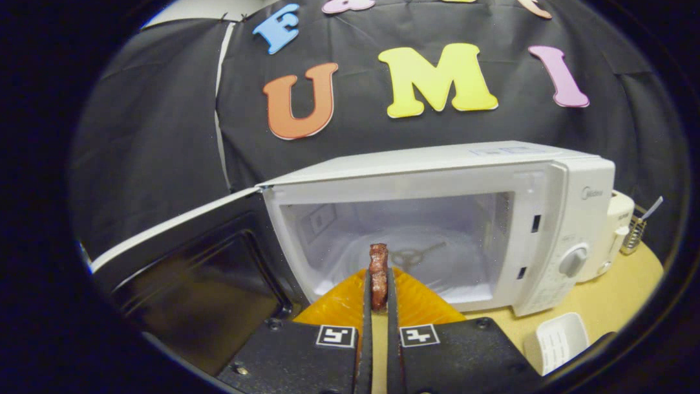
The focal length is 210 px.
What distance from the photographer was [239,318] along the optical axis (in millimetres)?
185

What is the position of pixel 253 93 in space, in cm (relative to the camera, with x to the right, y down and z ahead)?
(-36.0, -41.3, 60.6)

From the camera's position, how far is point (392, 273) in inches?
5.24

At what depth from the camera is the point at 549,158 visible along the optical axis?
126 mm

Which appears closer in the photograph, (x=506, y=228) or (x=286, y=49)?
(x=506, y=228)

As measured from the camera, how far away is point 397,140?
1.946 ft

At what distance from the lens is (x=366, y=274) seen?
13.7cm

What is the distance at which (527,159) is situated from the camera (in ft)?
0.46

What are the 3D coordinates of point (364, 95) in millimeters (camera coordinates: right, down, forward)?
(40, -359, 577)

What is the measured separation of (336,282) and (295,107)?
0.60 metres

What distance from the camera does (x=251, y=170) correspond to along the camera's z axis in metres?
0.70

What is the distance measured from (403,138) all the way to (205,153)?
729 mm

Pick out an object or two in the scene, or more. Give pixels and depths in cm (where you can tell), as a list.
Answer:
- white microwave (446, 177): 18.2 cm
- white toaster (615, 223)
- table (602, 301)
- small white tray (557, 339)

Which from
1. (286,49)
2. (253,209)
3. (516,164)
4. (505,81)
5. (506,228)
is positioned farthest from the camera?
(286,49)

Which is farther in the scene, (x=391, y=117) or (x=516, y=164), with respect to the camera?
(x=391, y=117)

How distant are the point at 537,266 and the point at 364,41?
81.3cm

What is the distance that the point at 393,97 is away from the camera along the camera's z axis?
56.0cm

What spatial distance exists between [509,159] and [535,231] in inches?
3.81
